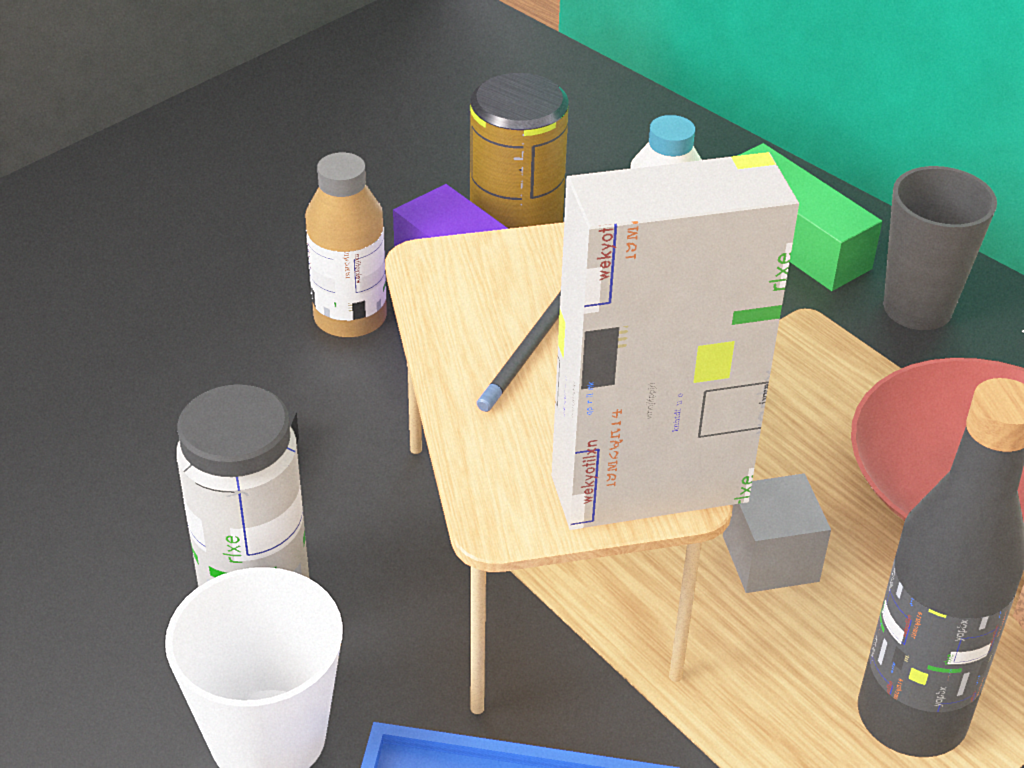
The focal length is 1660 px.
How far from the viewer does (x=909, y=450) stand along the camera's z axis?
104.0 centimetres

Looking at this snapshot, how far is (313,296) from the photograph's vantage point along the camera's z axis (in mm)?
1113

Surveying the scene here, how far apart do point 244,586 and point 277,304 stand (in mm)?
327

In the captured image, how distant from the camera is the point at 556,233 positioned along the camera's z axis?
3.166ft

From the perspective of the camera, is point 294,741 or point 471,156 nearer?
point 294,741

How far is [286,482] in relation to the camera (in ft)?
2.80

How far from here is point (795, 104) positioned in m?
1.51

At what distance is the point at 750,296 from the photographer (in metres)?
0.72

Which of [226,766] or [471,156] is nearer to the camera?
[226,766]

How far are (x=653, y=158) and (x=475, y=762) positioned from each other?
444mm

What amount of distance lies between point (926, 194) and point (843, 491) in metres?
0.23

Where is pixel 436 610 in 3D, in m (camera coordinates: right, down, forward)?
(-0.043, 0.129, 0.947)

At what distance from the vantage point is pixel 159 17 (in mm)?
1276

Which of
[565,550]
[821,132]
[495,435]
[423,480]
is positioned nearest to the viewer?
[565,550]

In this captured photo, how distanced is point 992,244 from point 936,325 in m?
0.33

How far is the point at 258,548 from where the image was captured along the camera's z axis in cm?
86.7

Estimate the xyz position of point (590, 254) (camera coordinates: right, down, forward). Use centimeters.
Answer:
(3.2, -5.3, 68.1)
